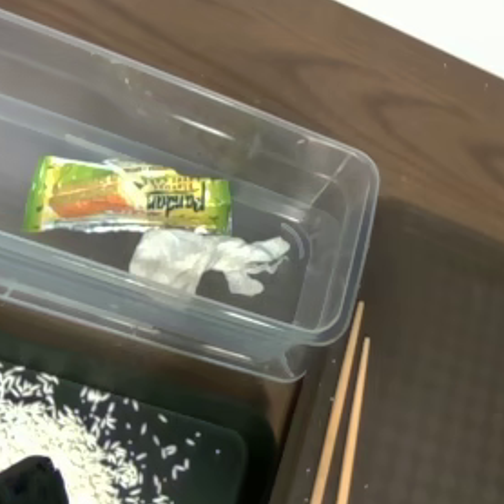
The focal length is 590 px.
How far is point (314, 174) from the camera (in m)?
0.408
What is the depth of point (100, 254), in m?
0.400
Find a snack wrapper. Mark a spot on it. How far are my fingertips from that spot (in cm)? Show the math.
Where the fingertips would meet: at (308, 484), depth ≈ 9.5 cm
Snack wrapper: at (118, 194), depth ≈ 40.9 cm
Ahead = object depth - fingertip depth = 40.9 - 9.5 = 31.4 cm
Right of the fingertips ≈ -13.5 cm
Down from the fingertips ≈ -9.0 cm
Distance = sqrt(ahead^2 + right^2 + down^2) = sqrt(31.4^2 + (-13.5)^2 + (-9.0)^2) = 35.3 cm
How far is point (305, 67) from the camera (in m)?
0.524
